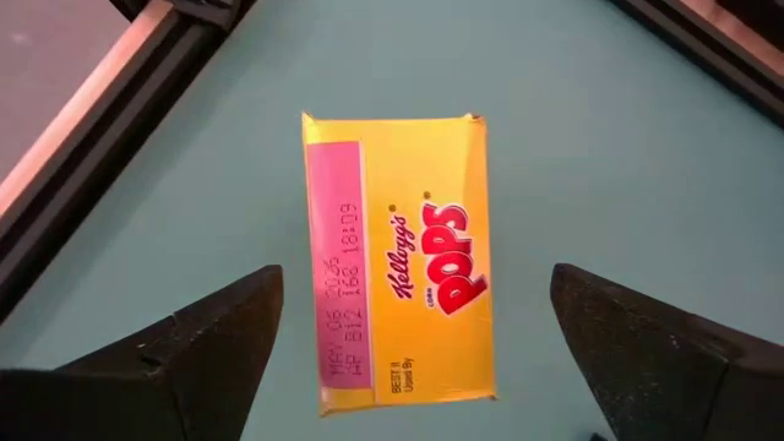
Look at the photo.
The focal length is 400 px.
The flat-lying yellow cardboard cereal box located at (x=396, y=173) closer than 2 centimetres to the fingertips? No.
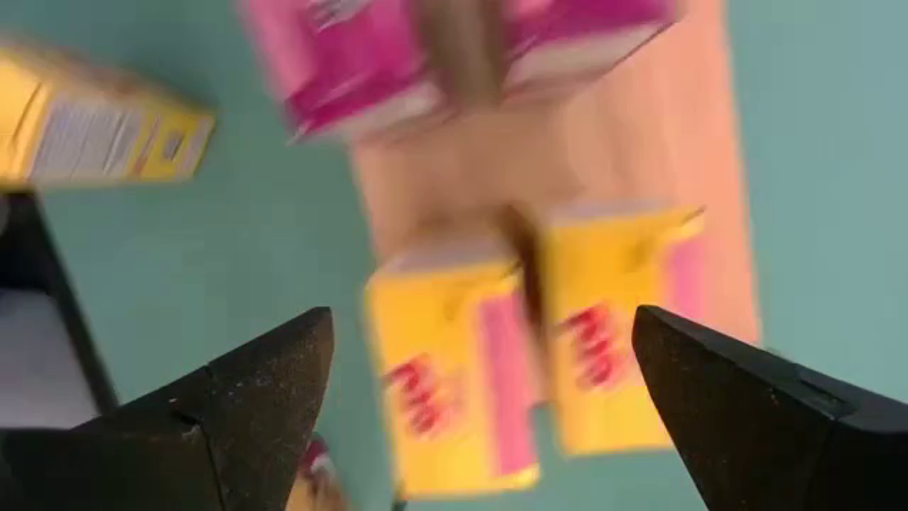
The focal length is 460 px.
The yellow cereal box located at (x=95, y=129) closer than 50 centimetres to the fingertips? Yes.
